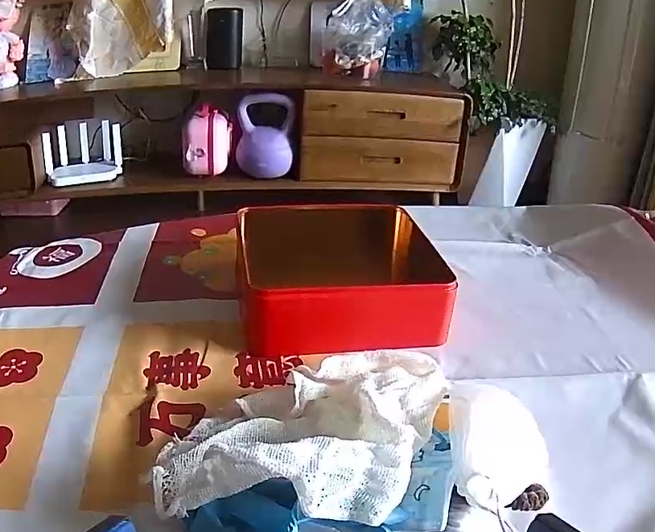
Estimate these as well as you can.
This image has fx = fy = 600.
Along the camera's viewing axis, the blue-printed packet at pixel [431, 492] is 12.4 in out.
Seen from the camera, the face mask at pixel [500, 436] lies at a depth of 13.2 in.
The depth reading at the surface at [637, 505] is 14.1 in.
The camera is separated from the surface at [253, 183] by 73.2 in.
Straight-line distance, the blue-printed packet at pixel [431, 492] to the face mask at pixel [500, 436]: 2.2 in.
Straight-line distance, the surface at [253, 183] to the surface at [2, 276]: 50.5 in.
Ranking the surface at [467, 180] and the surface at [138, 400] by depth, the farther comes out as the surface at [467, 180].
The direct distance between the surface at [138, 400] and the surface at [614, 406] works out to 15.3 in.
